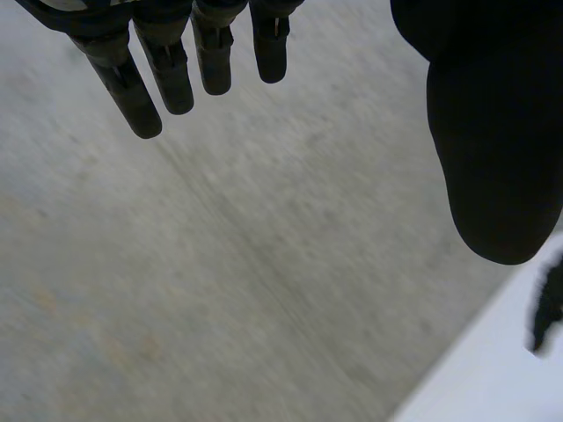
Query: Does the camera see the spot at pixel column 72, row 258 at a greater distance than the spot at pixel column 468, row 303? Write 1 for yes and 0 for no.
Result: 0
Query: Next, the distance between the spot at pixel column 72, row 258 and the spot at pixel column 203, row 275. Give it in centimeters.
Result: Somewhere around 25.1 centimetres.
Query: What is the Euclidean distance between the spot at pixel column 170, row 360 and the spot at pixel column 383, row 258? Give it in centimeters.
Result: About 49.4 centimetres, straight-line.
